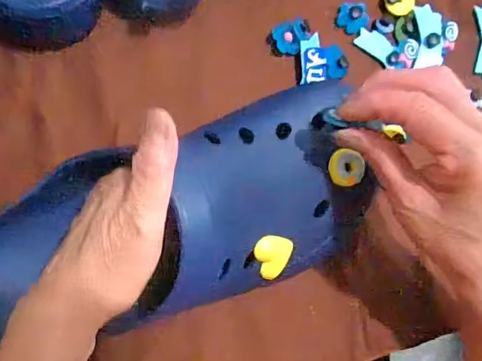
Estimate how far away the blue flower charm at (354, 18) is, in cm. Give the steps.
Edge pixels: (335, 18), (370, 18)
Real size ≈ 2.8 cm
Apparent size = 370 - 335 = 35 px
Focal length ≈ 480 px
Distance = focal length · real size / apparent size = 480 · 2.8 / 35 = 38.4 cm
